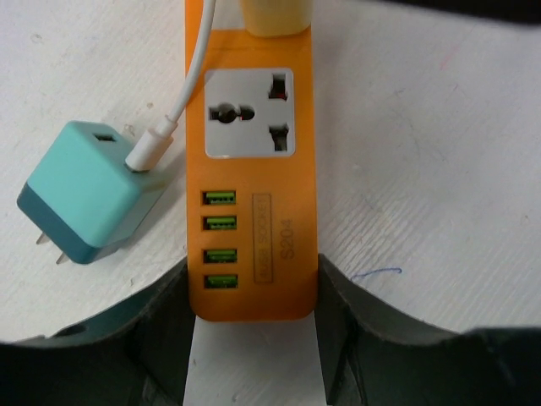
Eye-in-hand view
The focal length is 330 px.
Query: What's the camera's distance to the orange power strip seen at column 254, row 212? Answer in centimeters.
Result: 12.0 cm
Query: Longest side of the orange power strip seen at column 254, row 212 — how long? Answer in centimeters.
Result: 10.5 cm
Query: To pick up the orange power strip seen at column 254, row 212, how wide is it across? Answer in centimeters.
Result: 4.7 cm
